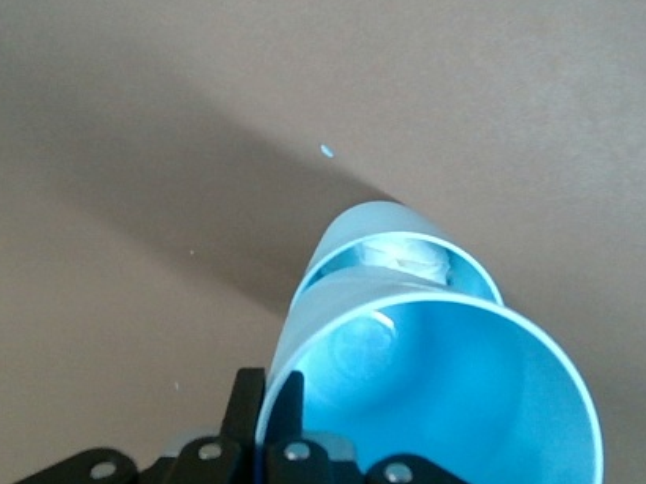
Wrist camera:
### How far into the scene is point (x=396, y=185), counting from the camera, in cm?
Around 28.0cm.

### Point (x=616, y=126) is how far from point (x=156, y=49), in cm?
20.7cm or so.

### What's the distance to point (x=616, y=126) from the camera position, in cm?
Its depth is about 27.0cm.

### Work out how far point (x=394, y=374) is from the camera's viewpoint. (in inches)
8.9in, roughly.

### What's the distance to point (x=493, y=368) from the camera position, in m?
Maybe 0.177m.

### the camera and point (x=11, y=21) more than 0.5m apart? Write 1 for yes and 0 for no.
0

